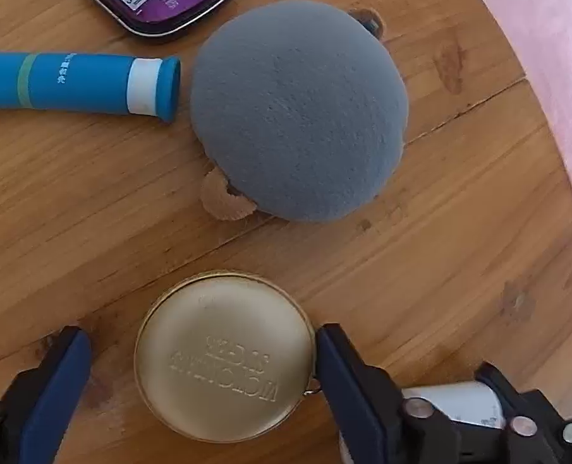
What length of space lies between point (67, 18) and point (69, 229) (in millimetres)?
84

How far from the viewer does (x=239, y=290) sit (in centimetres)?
11.0

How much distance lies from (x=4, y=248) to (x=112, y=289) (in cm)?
4.2

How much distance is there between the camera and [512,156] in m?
0.15

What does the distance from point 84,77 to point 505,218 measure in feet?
0.56

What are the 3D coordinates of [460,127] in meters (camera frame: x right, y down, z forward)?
(0.075, -0.041, 0.147)

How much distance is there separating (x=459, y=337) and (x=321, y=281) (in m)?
0.07

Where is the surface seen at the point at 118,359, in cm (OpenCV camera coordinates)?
(-5.3, 4.3, 11.5)

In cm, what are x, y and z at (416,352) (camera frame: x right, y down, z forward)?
(5.2, 4.6, 14.0)

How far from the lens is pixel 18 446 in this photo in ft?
0.18

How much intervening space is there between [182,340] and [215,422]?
2.9 cm

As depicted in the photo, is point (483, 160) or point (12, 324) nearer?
point (12, 324)

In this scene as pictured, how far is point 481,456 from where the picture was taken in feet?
0.22

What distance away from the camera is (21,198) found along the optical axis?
0.11 metres

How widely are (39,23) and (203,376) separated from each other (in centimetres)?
14.4

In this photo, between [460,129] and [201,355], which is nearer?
[201,355]

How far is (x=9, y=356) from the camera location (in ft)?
0.36

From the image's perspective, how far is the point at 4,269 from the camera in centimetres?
10.7

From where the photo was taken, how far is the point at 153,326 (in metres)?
0.10

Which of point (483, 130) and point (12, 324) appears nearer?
point (12, 324)

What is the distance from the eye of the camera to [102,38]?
11.9 cm
